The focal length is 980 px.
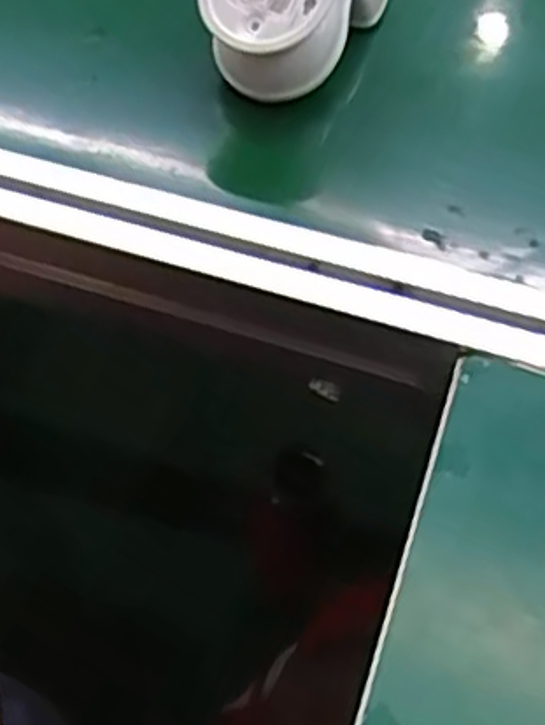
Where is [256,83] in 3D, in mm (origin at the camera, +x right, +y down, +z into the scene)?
(-8, -136, 466)

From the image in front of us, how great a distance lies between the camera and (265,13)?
436 millimetres

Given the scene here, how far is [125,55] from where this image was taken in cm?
96.1

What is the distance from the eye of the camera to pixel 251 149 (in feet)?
3.203

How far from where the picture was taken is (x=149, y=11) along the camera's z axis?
0.917 metres

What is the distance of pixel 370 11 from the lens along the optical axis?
49.6 cm

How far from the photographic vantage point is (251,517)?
850 mm

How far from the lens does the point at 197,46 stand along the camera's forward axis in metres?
0.910

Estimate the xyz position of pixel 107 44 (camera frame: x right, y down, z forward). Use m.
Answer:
(-0.166, -0.321, 0.958)

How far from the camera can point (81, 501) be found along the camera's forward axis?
0.927 meters

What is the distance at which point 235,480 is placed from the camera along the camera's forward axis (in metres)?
0.849
